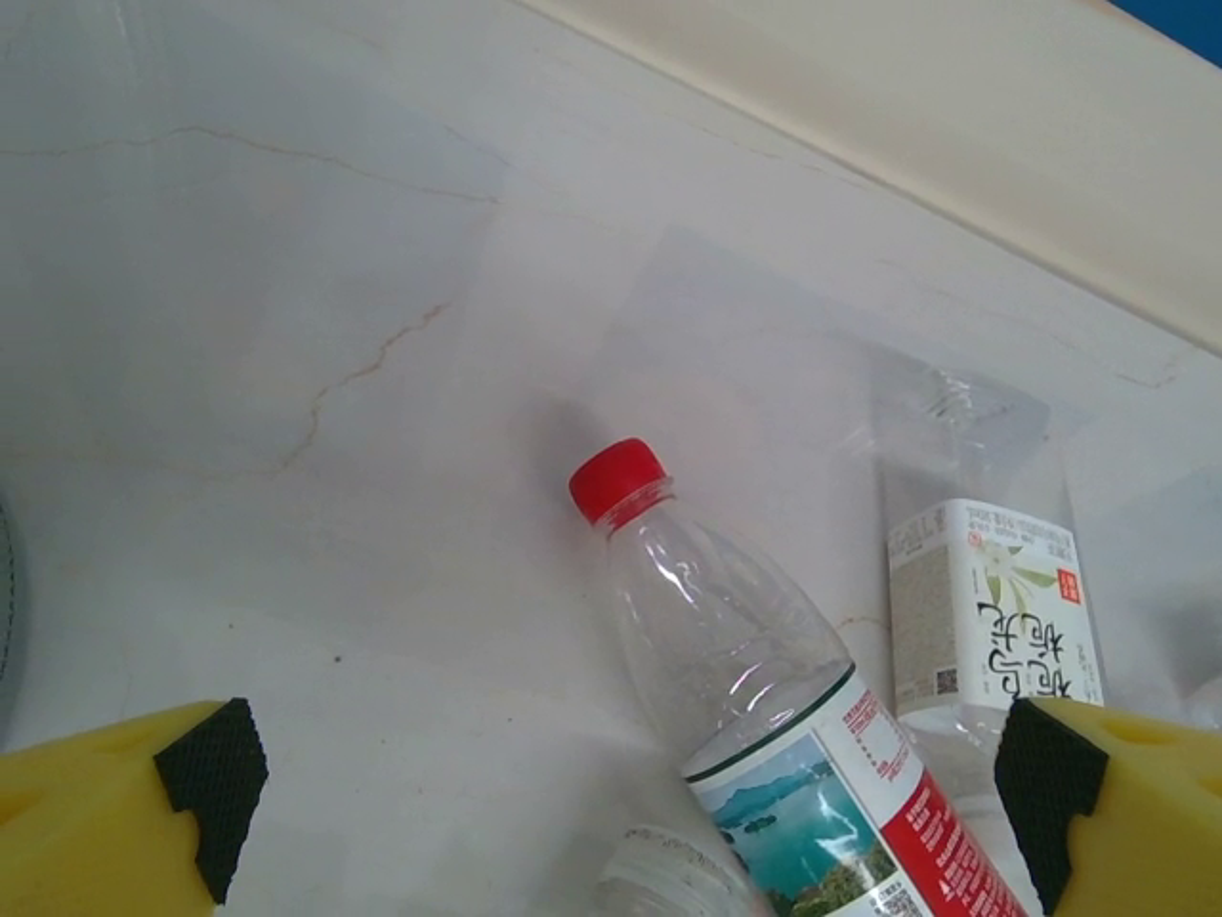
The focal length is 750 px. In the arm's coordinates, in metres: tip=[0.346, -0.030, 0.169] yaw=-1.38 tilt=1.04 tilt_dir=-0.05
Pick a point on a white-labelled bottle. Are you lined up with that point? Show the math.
White-labelled bottle: pixel (984, 610)
Where the gripper would land, going straight down: (422, 834)
Error right in the picture ~ 0.184 m
Error up in the picture ~ 0.074 m
Picture right, in the arm's axes = (cos(yaw), sin(yaw)) = (cos(-1.38), sin(-1.38)) = (0.190, -0.982)
Picture up, in the arm's axes = (-sin(yaw), cos(yaw)) = (0.982, 0.190)
Move = error right * picture right + error up * picture up = 0.184 * (0.190, -0.982) + 0.074 * (0.982, 0.190) = (0.108, -0.167) m
New position = tip + move = (0.346, -0.030) + (0.108, -0.167) = (0.454, -0.197) m
Distance to move = sqrt(0.108**2 + (-0.167)**2) = 0.199 m
Lined up (within 0.02 m)? 0.199 >= 0.02, so no
